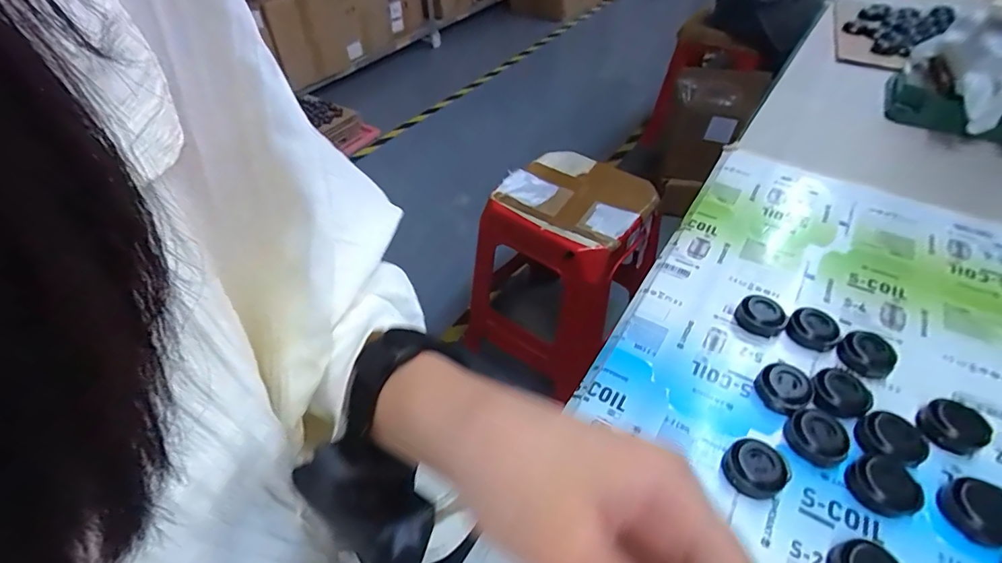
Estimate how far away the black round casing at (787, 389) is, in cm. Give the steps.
Edges: (760, 371), (806, 405)
True size ≈ 3.4 cm
Size in pixels = √((806 − 760)² + (405 − 371)²) = 57 px
Focal length ≈ 480 px
Depth = focal length × true size / size in pixels = 480 × 3.4 / 57 = 28.6 cm
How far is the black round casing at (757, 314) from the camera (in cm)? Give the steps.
Edges: (733, 316), (786, 316)
True size ≈ 3.6 cm
Size in pixels = 786 − 733 = 53 px
Depth = focal length × true size / size in pixels = 480 × 3.6 / 53 = 32.6 cm
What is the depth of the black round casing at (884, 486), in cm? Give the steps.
Edges: (846, 486), (920, 486)
True size ≈ 3.9 cm
Size in pixels = 920 − 846 = 74 px
Depth = focal length × true size / size in pixels = 480 × 3.9 / 74 = 25.3 cm
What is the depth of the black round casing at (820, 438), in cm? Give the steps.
Edges: (788, 420), (845, 457)
True size ≈ 3.8 cm
Size in pixels = √((845 − 788)² + (457 − 420)²) = 68 px
Depth = focal length × true size / size in pixels = 480 × 3.8 / 68 = 26.8 cm
